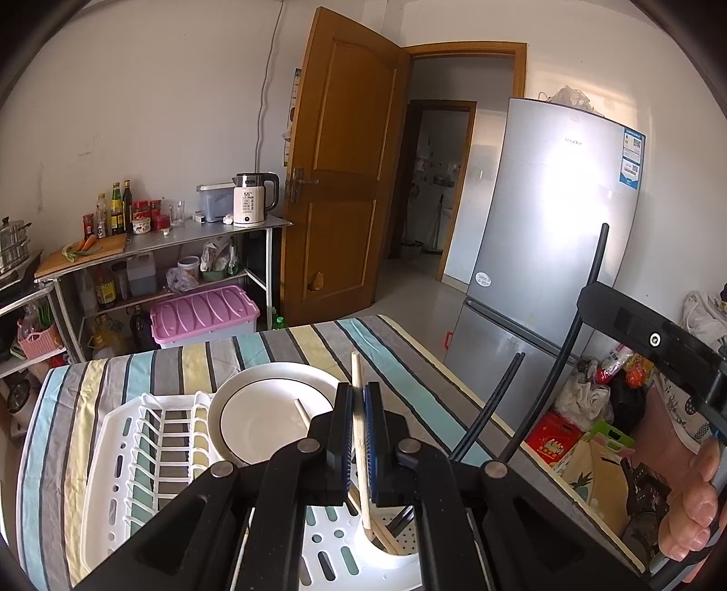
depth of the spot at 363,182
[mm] The depth is 1544 mm.
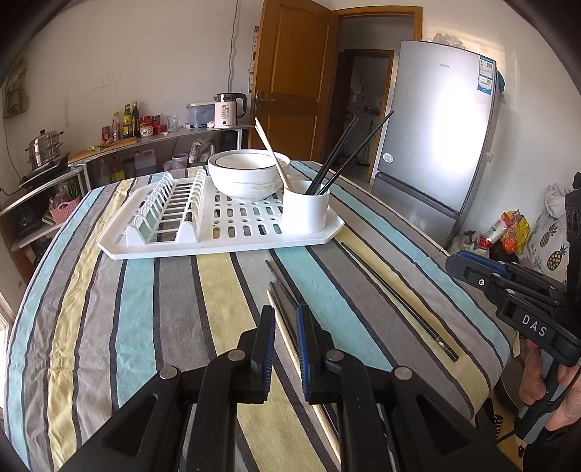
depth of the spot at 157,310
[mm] The depth is 203 mm.
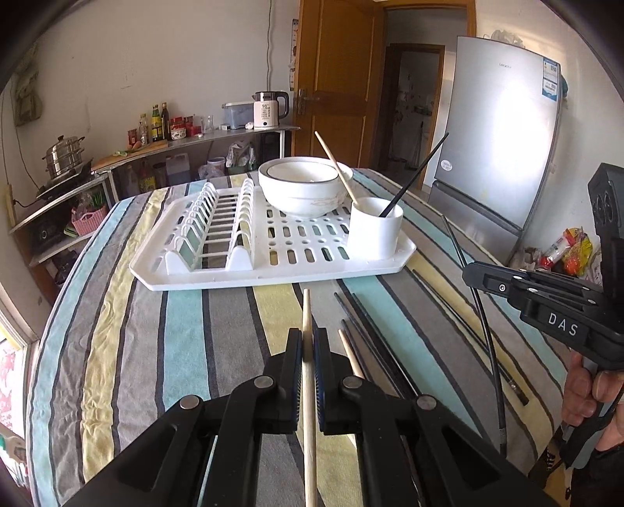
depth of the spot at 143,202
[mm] The depth is 451 mm.
